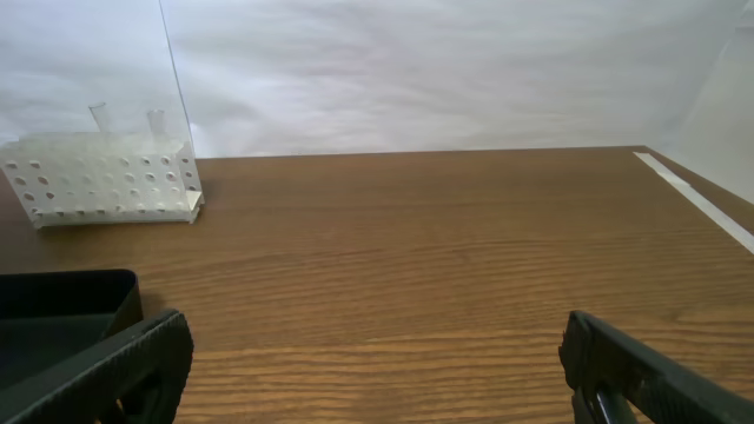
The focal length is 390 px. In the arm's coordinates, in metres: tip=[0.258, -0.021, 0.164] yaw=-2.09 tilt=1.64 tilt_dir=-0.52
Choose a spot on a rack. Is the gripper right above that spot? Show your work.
Rack: at (107, 180)
Spot straight below the gripper: below the picture
Error right in the picture ≈ -0.318 m
Error up in the picture ≈ 0.294 m
Picture right, in the arm's axes = (cos(yaw), sin(yaw)) = (cos(-2.09), sin(-2.09)) = (-0.496, -0.868)
Picture up, in the arm's axes = (-sin(yaw), cos(yaw)) = (0.868, -0.496)
Move = error right · picture right + error up · picture up = -0.318 · (-0.496, -0.868) + 0.294 · (0.868, -0.496) = (0.413, 0.130) m
Goal = tip + move = (0.258, -0.021) + (0.413, 0.130) = (0.671, 0.109) m
Length of the move = √(0.413² + 0.130²) = 0.433 m
Lined up (within 0.02 m)? 0.433 ≥ 0.02, so no
